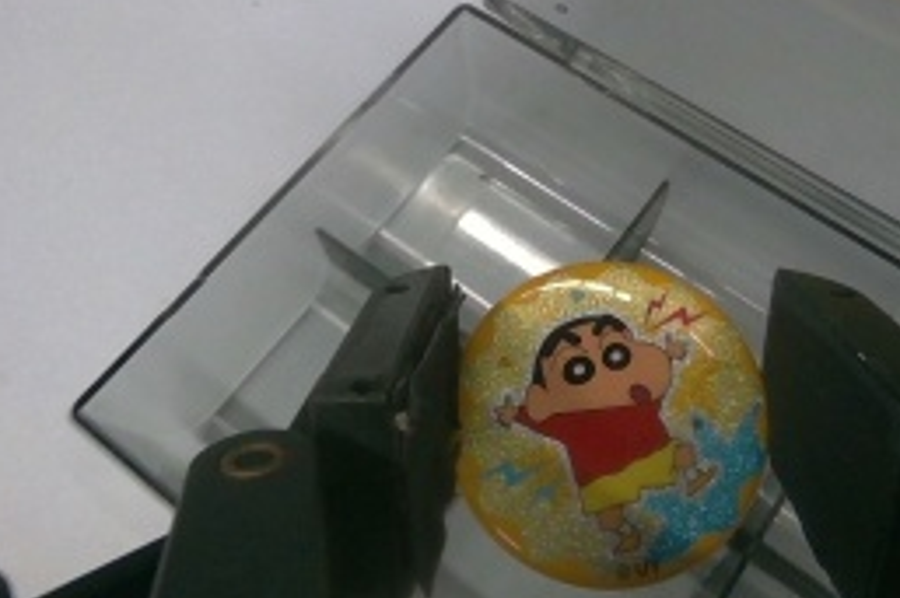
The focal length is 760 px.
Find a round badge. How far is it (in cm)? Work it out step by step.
Pixel: (611, 382)
Opposite edges: (612, 264), (612, 585)
Size in pixels = 585 - 264 = 321 px
Actual size ≈ 3.7 cm
Distance = focal length · actual size / size in pixels = 760 · 3.7 / 321 = 8.8 cm
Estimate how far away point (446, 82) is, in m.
0.189
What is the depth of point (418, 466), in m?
0.073
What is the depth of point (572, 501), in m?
0.084
